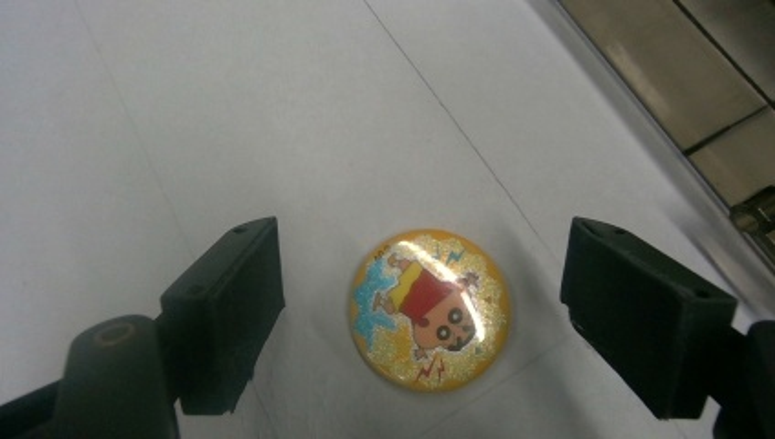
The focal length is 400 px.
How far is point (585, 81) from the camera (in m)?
0.134
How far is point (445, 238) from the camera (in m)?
0.115
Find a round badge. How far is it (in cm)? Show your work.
Location: (428, 300)
Edges: (350, 310), (509, 310)
Apparent size = 509 - 350 = 159 px
Actual size ~ 4.4 cm
Distance from the camera = focal length * actual size / apparent size = 400 * 4.4 / 159 = 11.1 cm
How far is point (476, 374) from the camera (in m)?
0.105
